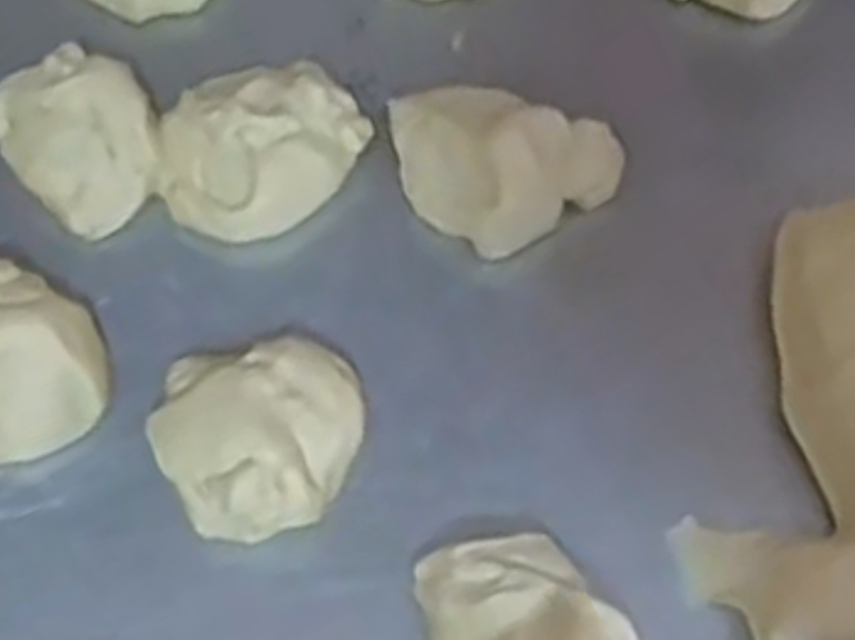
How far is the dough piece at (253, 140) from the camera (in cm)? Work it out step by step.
Opposite edges: (160, 133), (374, 133)
True span ~ 10.7 cm
Span in the image = 374 - 160 = 214 px
Focal length ~ 1460 px
Depth = focal length * true span / span in the image = 1460 * 10.7 / 214 = 73.0 cm
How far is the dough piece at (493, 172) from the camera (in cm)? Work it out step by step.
Opposite edges: (398, 167), (624, 167)
True span ~ 11.0 cm
Span in the image = 624 - 398 = 226 px
Depth = focal length * true span / span in the image = 1460 * 11.0 / 226 = 71.1 cm
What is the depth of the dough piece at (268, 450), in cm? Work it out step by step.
Opposite edges: (146, 435), (363, 435)
True span ~ 9.7 cm
Span in the image = 363 - 146 = 217 px
Depth = focal length * true span / span in the image = 1460 * 9.7 / 217 = 65.3 cm
